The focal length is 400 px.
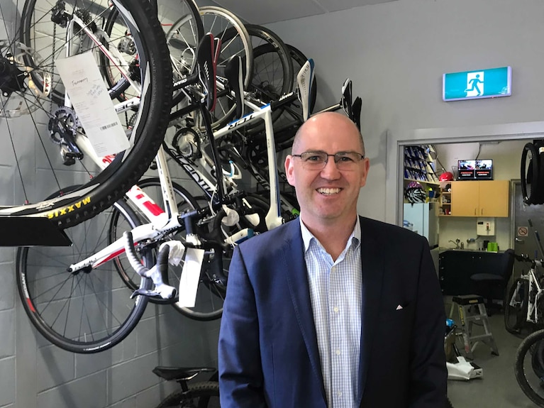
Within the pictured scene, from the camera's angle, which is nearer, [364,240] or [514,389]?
[364,240]

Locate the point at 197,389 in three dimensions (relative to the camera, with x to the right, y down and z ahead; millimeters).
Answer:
(-397, 989, 2161)

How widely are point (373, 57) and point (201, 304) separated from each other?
90.6 inches

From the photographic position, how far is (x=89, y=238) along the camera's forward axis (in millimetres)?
2273

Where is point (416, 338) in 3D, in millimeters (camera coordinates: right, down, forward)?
(393, 366, 1084)

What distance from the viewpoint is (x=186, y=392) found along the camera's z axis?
7.12 ft

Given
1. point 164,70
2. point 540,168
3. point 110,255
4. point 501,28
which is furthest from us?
point 540,168

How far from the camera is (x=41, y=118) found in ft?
6.61

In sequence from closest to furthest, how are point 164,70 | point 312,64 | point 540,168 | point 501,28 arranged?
point 164,70, point 312,64, point 501,28, point 540,168

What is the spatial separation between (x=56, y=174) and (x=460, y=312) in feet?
14.9

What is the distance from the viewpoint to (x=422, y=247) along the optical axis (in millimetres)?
1129

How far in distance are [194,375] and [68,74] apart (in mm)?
1755

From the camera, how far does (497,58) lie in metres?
2.76

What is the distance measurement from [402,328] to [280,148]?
2375 mm

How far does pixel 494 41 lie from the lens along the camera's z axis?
2767mm

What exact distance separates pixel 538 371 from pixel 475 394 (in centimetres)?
61

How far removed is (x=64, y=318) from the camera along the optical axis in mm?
2138

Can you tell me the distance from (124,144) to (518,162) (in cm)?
792

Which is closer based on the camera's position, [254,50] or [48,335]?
[48,335]

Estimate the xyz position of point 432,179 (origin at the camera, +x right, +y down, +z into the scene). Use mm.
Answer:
(3000, -464, 7456)

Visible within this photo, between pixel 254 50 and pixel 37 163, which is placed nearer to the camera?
pixel 37 163

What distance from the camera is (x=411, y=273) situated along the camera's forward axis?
109 centimetres

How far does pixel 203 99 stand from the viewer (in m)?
1.63
